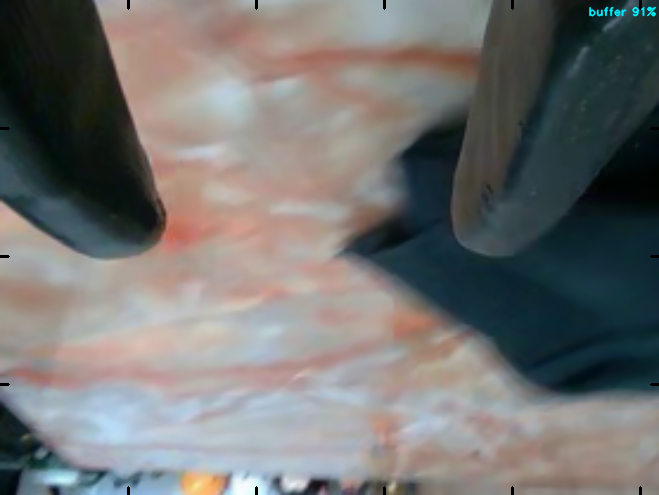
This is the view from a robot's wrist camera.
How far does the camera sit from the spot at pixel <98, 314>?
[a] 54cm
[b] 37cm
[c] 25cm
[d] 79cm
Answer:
b
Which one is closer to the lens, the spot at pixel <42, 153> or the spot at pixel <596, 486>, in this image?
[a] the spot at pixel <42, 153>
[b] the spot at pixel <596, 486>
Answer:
a
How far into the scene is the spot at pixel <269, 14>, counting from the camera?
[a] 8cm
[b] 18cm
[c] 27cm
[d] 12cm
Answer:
b
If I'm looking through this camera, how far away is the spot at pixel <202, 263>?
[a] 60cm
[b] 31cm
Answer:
b
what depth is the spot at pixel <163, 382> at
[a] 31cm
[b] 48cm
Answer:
b
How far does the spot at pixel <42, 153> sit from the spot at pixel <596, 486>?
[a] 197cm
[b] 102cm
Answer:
b
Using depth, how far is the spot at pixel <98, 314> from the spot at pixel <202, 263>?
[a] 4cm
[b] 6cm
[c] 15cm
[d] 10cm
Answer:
d
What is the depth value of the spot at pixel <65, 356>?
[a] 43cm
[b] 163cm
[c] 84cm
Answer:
a
